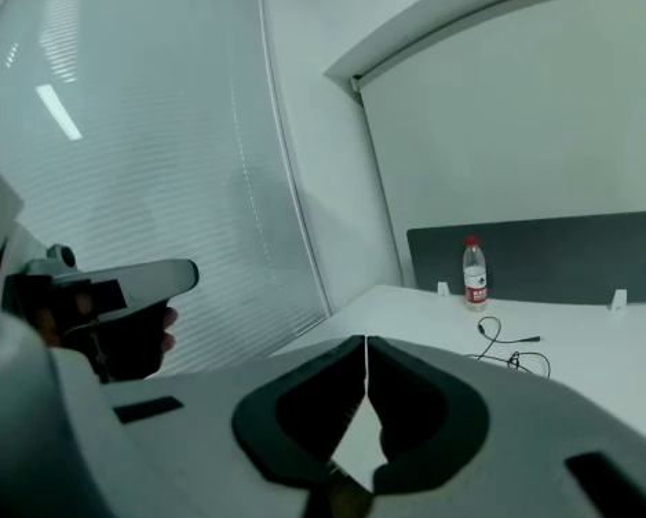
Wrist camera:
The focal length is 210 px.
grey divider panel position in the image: <557, 251>
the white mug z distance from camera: can't see any white mug
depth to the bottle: 430 mm
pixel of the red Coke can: red Coke can not visible
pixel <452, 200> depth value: 595 mm
